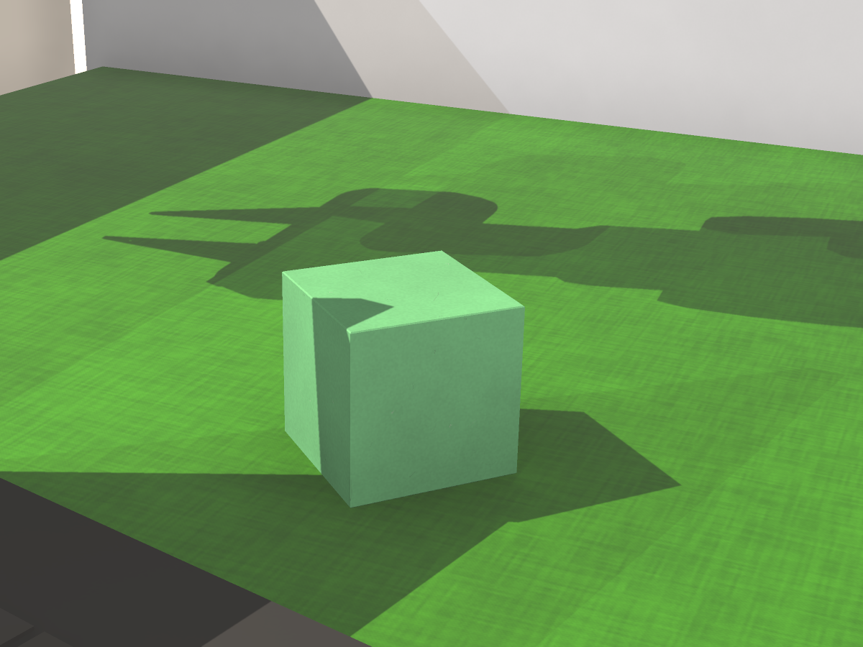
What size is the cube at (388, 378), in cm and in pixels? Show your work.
Real span ≈ 6.5 cm
Edge pixels: (284, 381), (521, 376)
Span in the image = √((521 - 284)² + (381 - 376)²) = 237 px
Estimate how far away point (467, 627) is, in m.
0.29
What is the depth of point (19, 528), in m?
0.30
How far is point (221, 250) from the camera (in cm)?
52.2
